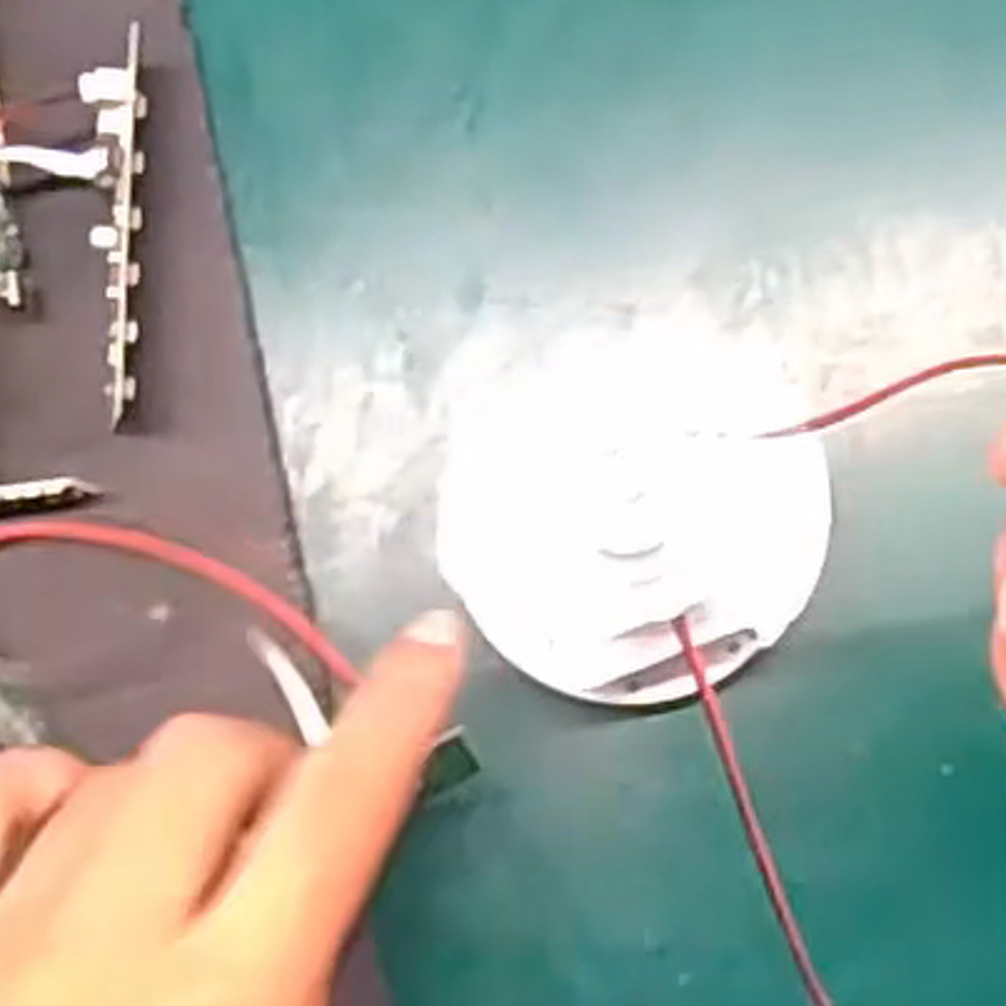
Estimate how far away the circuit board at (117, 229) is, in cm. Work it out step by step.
Edges: (105, 65), (132, 413)
Real size ≈ 7.3 cm
Size in pixels = √((132 - 105)² + (413 - 65)²) = 349 px
Focal length ≈ 1610 px
Depth = focal length · real size / size in pixels = 1610 · 7.3 / 349 = 33.7 cm
